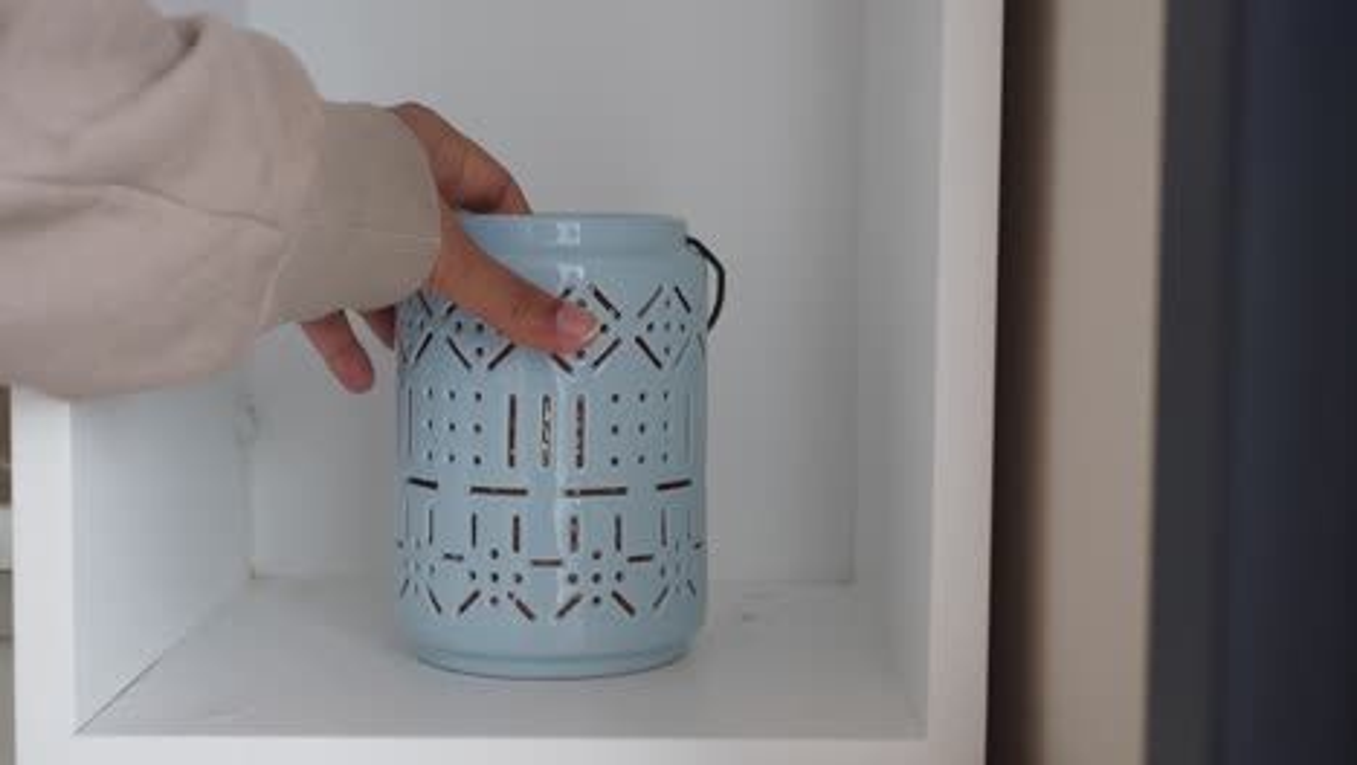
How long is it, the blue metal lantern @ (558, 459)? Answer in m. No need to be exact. 0.17 meters
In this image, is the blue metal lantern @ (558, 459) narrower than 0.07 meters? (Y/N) N
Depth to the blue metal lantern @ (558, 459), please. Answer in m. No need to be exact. 1.05 meters
